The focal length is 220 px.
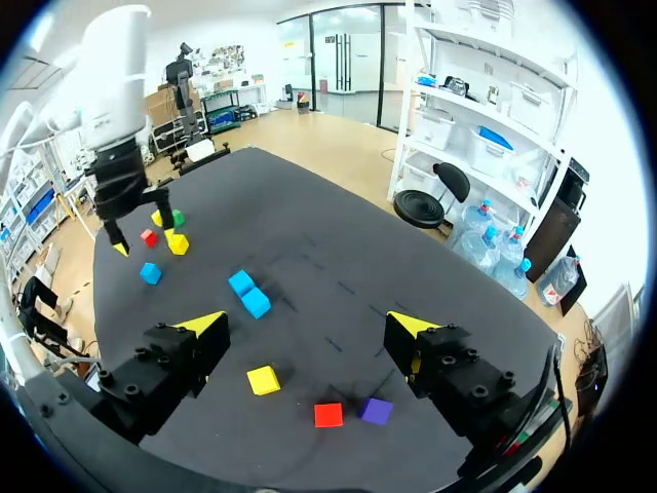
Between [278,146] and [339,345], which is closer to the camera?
[339,345]

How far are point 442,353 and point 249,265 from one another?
353 mm

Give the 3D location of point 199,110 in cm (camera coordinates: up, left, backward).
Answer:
(209.8, 186.4, -271.4)

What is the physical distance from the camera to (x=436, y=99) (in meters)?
1.263

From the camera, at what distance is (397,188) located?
5.304 feet

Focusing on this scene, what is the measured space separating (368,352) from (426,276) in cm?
17.5

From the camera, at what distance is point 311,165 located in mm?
2153

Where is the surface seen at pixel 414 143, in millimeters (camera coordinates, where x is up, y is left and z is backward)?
(653, -679, -1262)

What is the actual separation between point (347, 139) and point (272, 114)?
6.542 feet

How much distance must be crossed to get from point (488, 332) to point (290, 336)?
33.4 cm

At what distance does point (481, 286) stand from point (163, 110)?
12.729 feet

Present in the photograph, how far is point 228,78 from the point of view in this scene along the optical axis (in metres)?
3.025

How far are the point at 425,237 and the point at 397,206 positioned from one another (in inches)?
29.79

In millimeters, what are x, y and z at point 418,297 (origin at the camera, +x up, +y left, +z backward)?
(-96, -171, -320)

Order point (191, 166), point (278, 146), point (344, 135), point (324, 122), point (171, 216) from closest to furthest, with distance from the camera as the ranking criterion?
point (171, 216) → point (191, 166) → point (278, 146) → point (344, 135) → point (324, 122)

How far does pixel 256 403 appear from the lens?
215 millimetres

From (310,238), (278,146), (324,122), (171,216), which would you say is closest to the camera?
(171,216)

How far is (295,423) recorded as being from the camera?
19.7cm

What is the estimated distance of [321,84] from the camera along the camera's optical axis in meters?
3.243

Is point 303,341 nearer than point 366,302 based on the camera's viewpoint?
Yes

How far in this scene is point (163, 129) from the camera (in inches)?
96.08

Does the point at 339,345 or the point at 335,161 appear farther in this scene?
the point at 335,161

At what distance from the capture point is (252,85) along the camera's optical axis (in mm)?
3335
